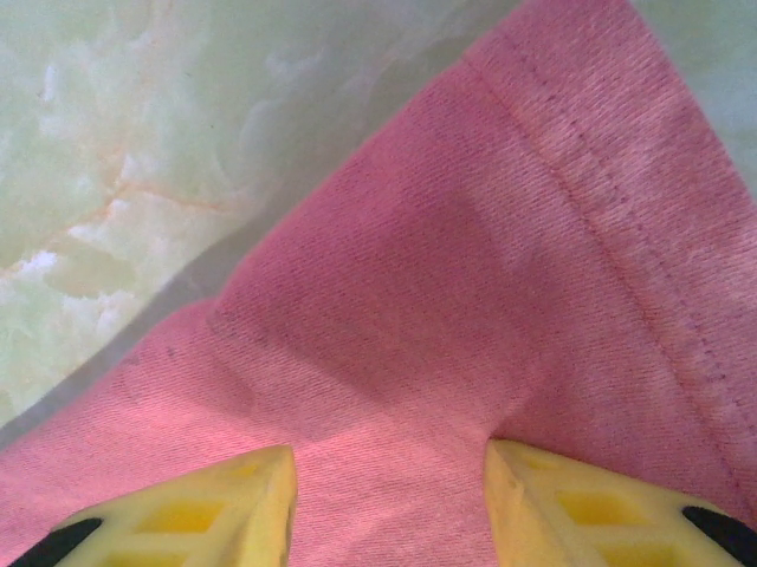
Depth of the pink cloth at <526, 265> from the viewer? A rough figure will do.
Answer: around 8 centimetres
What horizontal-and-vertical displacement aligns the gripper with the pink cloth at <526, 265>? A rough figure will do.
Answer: 2 centimetres to the right / 4 centimetres up
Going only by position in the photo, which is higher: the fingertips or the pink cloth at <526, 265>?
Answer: the pink cloth at <526, 265>
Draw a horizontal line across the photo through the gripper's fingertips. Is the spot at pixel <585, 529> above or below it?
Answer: below
